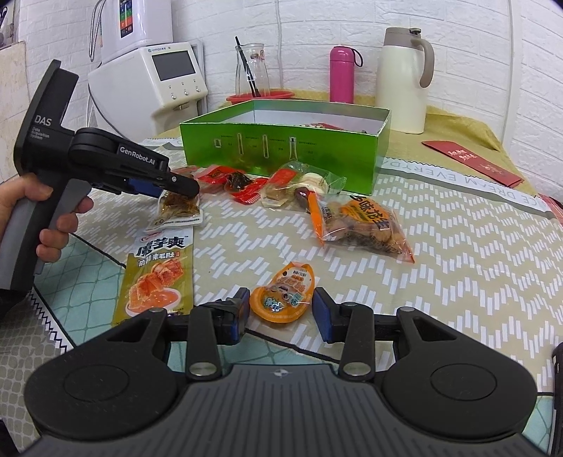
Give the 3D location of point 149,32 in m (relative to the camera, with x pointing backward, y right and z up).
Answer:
(-0.568, -0.416, 0.618)

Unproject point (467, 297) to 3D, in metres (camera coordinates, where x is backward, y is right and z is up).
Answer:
(-0.155, 0.139, -0.051)

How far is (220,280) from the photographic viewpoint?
18.8cm

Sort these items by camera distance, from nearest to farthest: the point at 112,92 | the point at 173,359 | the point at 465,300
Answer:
the point at 173,359 → the point at 465,300 → the point at 112,92

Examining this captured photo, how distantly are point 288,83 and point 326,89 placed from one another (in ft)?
0.394

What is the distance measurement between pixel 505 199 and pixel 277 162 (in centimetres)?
33.3

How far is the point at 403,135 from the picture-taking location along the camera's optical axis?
0.514 metres

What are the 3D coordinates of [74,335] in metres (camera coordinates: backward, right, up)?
(-0.138, -0.154, -0.080)

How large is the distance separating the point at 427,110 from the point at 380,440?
2.401 ft

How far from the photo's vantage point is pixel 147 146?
525 mm

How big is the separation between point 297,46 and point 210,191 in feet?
1.953

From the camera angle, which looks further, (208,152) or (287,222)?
(208,152)

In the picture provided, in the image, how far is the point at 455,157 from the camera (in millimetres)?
399

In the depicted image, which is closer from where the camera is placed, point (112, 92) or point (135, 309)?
point (135, 309)

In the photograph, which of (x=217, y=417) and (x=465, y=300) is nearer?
(x=217, y=417)

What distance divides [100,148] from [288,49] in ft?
2.291

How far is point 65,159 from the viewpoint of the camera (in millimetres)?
138

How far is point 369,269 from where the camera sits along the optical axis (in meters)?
0.190

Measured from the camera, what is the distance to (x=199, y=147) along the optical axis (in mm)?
353

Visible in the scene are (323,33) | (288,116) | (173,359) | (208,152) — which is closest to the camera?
(173,359)

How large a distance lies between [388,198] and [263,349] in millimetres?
215

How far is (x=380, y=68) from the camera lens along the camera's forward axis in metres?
0.508

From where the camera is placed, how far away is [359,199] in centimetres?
22.3
